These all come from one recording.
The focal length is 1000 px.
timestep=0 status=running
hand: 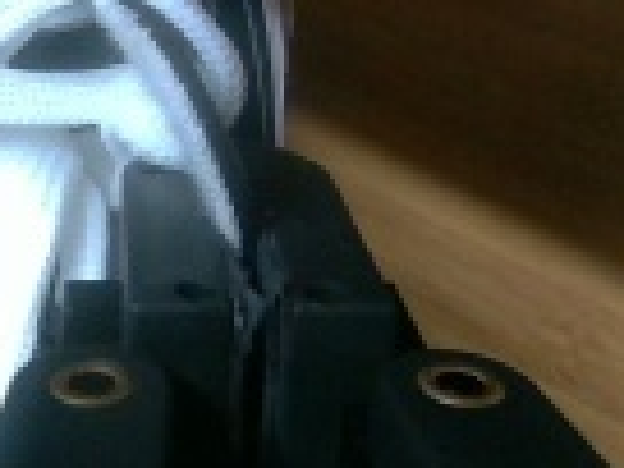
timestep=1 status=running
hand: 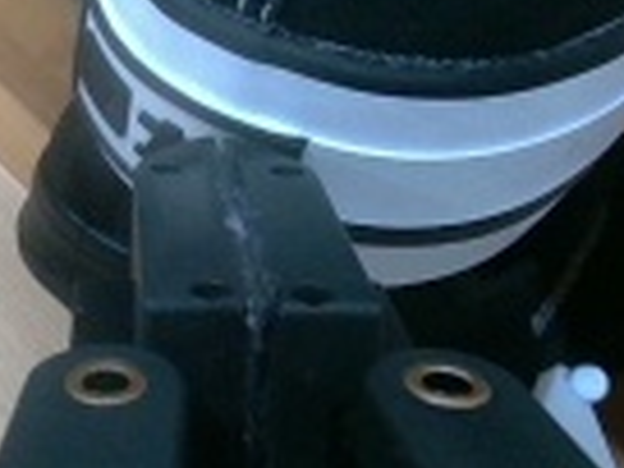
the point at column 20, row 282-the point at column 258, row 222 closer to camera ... The point at column 258, row 222
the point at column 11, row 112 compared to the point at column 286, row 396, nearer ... The point at column 286, row 396
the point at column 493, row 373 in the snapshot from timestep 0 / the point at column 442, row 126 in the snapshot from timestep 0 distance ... 14 centimetres
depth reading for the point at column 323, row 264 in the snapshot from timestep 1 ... 9 centimetres
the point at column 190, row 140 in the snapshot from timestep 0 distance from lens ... 10 centimetres
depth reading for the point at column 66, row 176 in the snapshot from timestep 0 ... 11 centimetres
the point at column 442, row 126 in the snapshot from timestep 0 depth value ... 22 centimetres
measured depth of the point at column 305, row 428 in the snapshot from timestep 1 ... 8 centimetres
